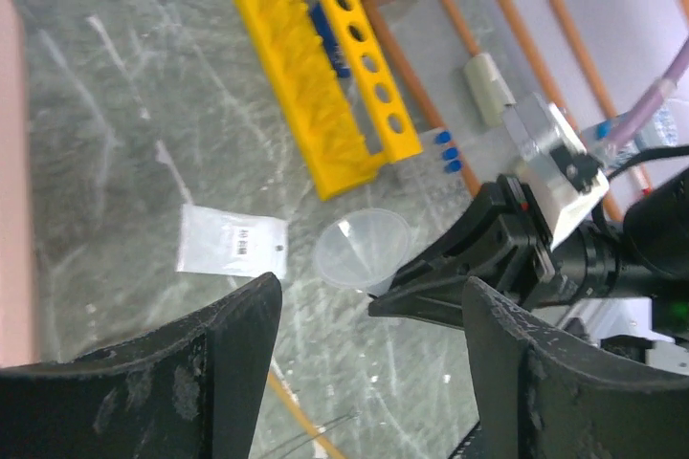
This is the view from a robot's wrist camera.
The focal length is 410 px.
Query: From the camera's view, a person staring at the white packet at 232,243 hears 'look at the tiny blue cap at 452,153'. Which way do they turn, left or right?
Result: Right.
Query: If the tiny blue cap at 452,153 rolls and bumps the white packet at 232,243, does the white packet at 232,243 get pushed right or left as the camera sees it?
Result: Left.
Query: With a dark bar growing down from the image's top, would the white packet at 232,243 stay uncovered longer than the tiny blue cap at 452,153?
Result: Yes.
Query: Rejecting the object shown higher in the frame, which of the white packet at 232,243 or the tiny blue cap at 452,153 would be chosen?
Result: The white packet.
